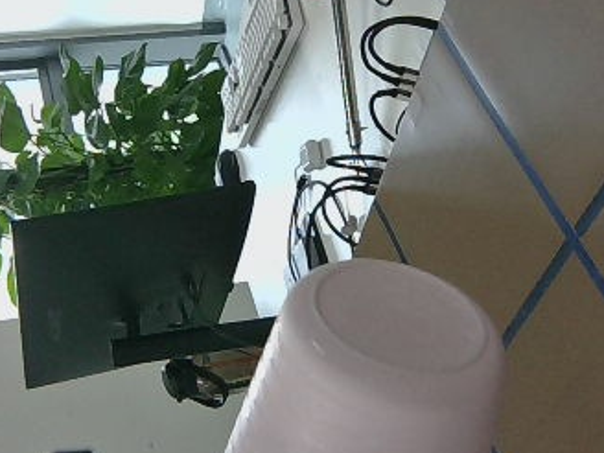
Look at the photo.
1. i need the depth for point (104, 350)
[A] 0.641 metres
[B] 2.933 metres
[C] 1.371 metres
[C]
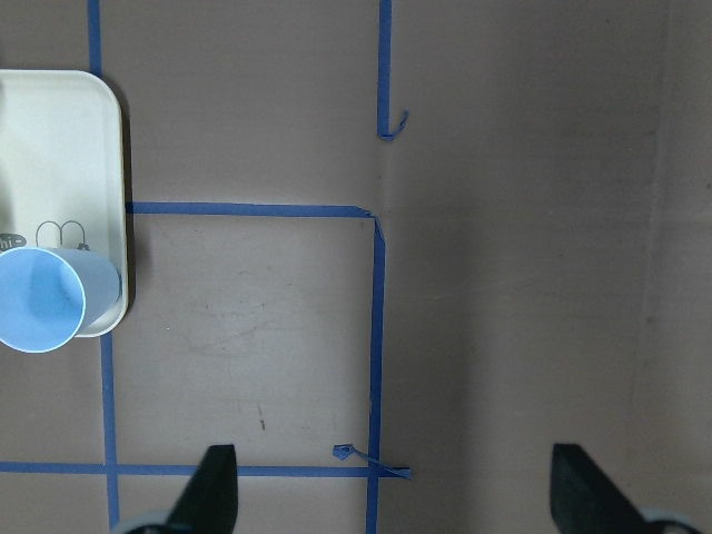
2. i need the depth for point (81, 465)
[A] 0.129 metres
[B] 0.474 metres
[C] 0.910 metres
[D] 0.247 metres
[B]
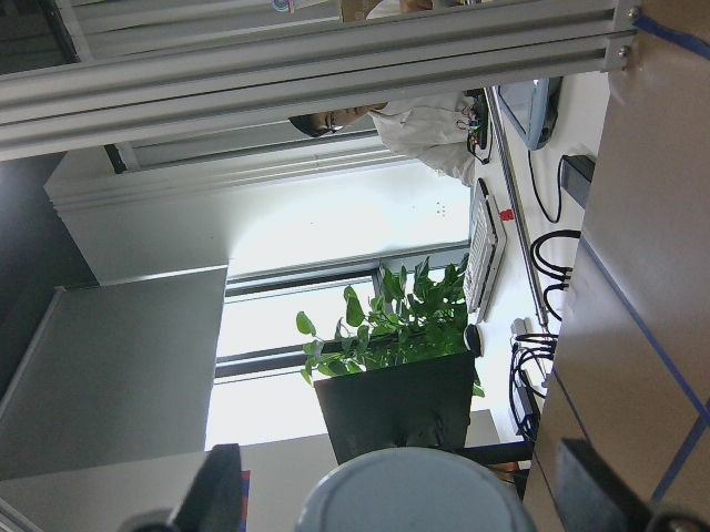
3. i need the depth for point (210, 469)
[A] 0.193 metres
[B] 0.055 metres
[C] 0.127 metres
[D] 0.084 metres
[C]
